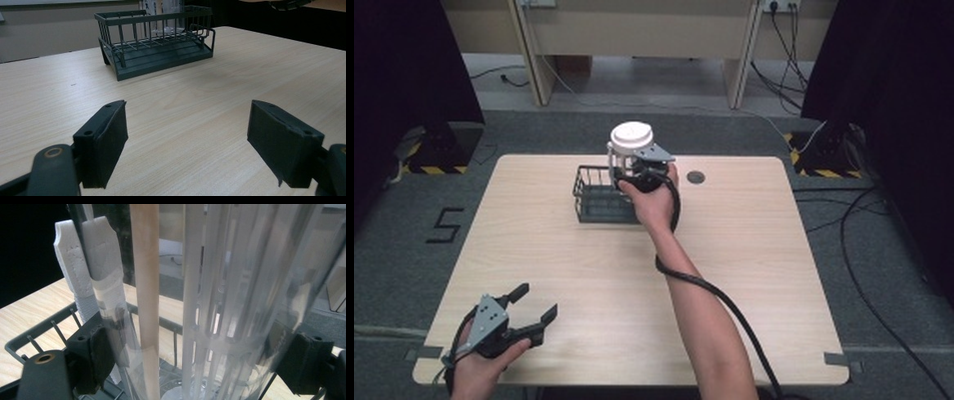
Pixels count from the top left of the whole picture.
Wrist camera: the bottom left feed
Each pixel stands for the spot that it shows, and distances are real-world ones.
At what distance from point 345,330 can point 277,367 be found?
1.501 meters

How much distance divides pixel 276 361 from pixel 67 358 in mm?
85

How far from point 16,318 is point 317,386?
41.7 cm

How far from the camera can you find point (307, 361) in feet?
0.217

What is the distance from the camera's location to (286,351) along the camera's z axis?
0.075 m

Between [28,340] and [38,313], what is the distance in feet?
0.701

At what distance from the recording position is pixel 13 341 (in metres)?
0.141

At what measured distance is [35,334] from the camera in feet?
0.506

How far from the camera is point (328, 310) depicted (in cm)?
127.9

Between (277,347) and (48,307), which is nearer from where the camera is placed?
(277,347)

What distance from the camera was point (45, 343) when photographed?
27.0cm

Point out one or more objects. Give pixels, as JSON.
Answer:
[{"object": "jar", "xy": [229, 305]}, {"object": "pale wooden stick", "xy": [146, 298]}]

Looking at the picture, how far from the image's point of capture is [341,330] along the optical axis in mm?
1139

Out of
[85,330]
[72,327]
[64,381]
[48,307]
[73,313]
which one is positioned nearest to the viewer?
[64,381]

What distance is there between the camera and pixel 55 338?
0.277 metres

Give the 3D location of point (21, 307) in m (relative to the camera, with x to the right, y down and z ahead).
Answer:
(-0.296, 0.011, 0.342)

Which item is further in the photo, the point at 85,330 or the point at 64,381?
the point at 85,330

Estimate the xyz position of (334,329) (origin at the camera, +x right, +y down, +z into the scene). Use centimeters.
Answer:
(104.7, 17.9, 114.3)
